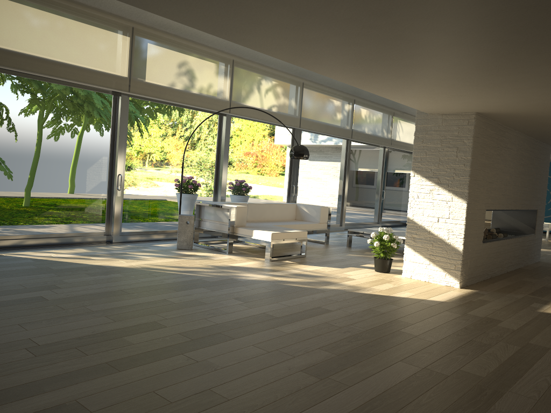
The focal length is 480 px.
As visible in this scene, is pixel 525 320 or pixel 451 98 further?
pixel 451 98

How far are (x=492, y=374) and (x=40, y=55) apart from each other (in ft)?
18.4

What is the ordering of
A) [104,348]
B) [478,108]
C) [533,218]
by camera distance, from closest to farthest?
[104,348] → [478,108] → [533,218]

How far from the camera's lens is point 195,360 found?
2722 millimetres

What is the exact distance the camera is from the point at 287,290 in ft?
15.2

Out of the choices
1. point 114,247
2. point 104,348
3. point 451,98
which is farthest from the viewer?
point 114,247

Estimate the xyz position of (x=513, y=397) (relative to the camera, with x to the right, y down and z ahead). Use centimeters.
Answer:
(126, 105, 253)

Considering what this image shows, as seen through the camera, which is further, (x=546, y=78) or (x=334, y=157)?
(x=334, y=157)

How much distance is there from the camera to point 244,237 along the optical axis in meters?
6.44

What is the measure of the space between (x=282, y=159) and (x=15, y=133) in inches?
186

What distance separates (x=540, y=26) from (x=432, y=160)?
3.12m

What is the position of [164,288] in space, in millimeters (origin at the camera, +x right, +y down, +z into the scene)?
(-1009, 801, 4333)

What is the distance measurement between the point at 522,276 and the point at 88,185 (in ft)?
19.7

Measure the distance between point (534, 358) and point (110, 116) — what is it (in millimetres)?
5707

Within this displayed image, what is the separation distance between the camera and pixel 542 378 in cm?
283

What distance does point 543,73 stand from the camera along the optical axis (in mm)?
3391

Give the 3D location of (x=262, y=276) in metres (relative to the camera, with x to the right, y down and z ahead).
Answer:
(-0.14, 0.83, 5.20)

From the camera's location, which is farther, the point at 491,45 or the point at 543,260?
the point at 543,260

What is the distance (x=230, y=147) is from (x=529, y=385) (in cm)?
612

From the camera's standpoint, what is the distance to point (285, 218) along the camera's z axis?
821 cm

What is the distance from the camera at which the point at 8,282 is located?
415 centimetres

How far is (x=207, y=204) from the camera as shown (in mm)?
6814

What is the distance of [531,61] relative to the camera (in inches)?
122
